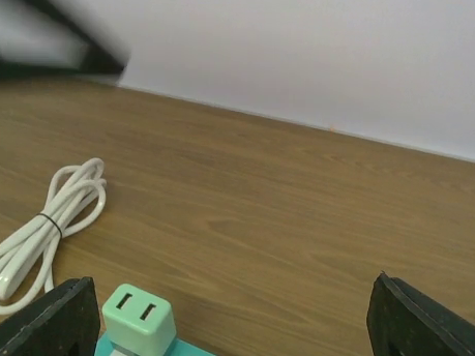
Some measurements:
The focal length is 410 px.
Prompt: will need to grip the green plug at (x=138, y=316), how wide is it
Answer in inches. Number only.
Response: 2.0

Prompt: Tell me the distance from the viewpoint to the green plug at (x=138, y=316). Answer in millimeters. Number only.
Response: 249

